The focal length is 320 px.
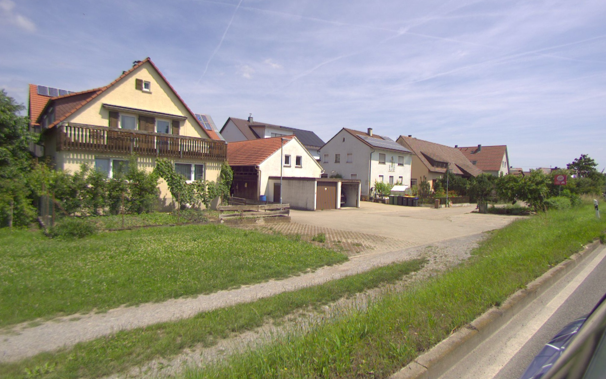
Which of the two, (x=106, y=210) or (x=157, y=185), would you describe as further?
(x=157, y=185)

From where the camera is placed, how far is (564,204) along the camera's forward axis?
24671 millimetres

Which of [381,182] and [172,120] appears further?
[381,182]

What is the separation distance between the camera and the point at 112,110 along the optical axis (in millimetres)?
18824

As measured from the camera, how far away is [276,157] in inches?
1166

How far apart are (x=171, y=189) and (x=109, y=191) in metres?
3.33

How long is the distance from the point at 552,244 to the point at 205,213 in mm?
16646

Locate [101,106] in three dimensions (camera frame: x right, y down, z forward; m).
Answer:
(-11.78, -4.69, 18.48)

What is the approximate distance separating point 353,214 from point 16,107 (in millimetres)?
23886

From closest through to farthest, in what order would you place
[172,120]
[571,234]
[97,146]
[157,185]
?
[571,234], [97,146], [157,185], [172,120]

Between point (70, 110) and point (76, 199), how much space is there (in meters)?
5.67

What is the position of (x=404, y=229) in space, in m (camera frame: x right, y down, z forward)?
(4.61, 1.75, 14.45)

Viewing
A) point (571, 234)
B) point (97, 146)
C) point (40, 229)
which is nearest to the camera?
point (571, 234)

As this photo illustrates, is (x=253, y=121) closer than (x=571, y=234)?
No

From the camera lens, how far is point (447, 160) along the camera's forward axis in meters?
55.4

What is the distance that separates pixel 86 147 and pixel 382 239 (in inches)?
598

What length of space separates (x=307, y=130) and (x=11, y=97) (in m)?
40.5

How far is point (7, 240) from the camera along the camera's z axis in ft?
28.3

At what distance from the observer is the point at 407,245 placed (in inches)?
422

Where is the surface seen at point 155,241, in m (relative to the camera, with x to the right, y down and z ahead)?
(-4.27, 1.44, 9.16)

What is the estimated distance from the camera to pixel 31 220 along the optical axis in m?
14.3

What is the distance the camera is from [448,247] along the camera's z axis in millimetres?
10310

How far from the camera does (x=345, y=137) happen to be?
42.7m
